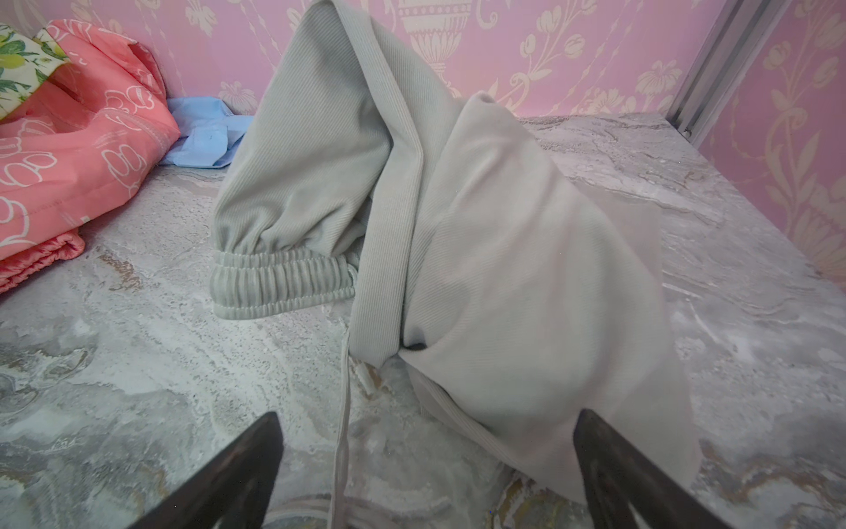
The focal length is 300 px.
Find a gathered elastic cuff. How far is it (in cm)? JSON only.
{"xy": [262, 285], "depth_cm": 14.5}
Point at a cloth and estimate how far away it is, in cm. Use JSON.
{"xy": [213, 129], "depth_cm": 35.2}
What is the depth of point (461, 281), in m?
0.120
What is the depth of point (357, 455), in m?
0.154
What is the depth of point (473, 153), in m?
0.133
